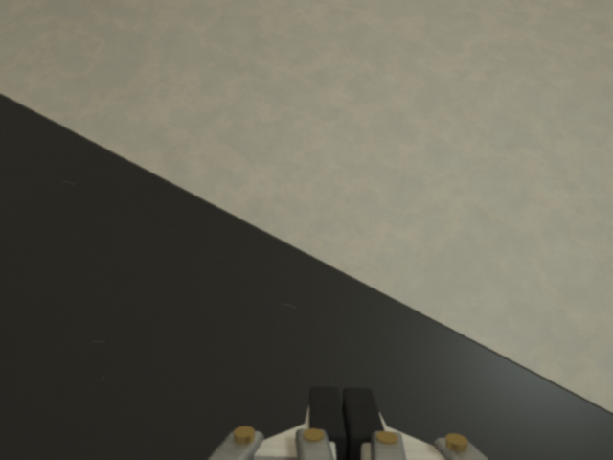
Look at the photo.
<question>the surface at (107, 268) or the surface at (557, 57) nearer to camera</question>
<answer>the surface at (107, 268)</answer>
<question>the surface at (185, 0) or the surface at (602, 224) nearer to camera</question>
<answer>the surface at (602, 224)</answer>
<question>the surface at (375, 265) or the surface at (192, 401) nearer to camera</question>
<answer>the surface at (192, 401)</answer>
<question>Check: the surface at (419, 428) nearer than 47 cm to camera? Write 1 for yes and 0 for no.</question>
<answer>1</answer>
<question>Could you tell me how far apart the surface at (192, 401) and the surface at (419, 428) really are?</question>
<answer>around 10.4 cm</answer>
